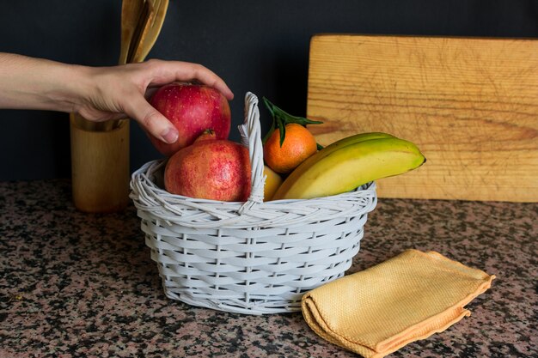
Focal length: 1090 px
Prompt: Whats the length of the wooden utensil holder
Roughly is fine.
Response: ~12 cm.

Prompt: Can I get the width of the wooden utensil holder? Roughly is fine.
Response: ~7 cm.

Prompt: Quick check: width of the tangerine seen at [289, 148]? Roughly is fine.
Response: ~6 cm.

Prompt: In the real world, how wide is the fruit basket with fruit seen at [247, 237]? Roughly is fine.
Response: ~23 cm.

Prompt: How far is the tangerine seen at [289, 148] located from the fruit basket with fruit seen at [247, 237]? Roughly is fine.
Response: ~14 cm.

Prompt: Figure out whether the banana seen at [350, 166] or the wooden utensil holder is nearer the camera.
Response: The banana.

